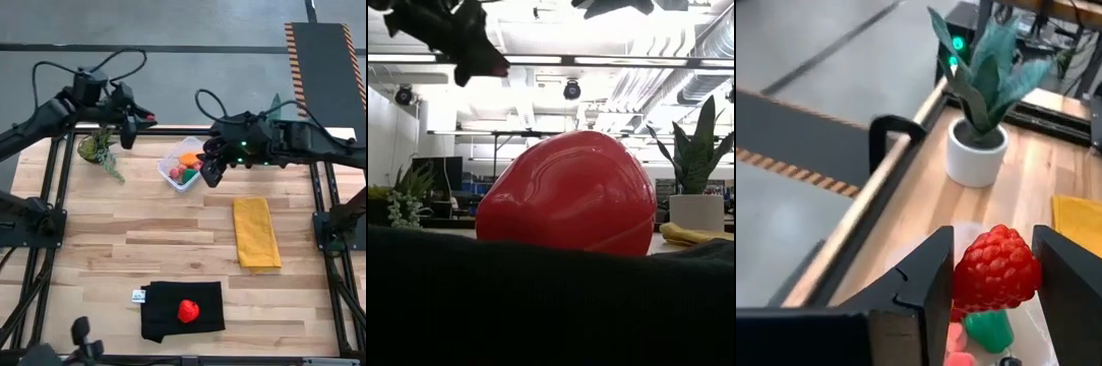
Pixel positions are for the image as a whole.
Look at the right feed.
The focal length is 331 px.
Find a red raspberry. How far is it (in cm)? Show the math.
Position in the image: (995, 266)
Endpoints: (992, 229), (999, 310)
Size in the image = √((999 − 992)² + (310 − 229)²) = 81 px
True size ≈ 2.3 cm
Depth = focal length × true size / size in the image = 331 × 2.3 / 81 = 9.4 cm
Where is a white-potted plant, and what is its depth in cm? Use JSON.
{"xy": [977, 153], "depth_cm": 49.7}
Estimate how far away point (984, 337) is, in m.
0.353
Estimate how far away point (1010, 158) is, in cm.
61.6
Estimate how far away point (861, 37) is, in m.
3.008
